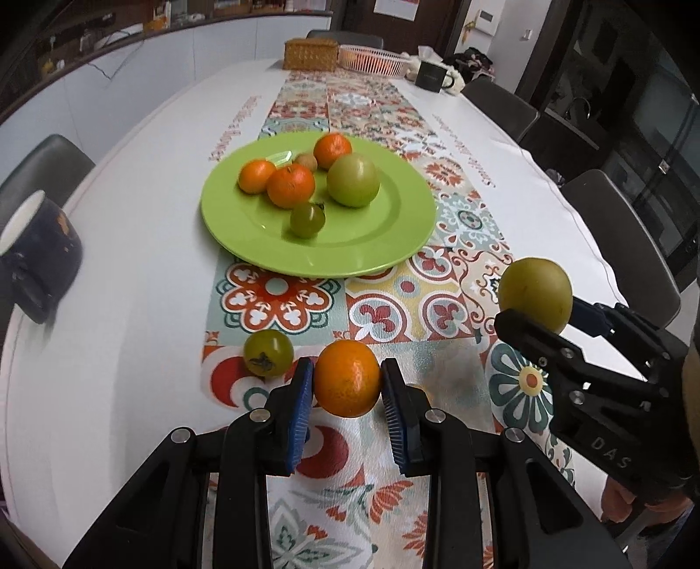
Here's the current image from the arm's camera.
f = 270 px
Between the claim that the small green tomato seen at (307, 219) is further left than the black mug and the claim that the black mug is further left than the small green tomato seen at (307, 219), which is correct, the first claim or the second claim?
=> The first claim
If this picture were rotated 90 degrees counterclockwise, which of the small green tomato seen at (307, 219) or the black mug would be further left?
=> The black mug
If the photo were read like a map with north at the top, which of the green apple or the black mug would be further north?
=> The black mug
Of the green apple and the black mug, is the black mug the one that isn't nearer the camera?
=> Yes
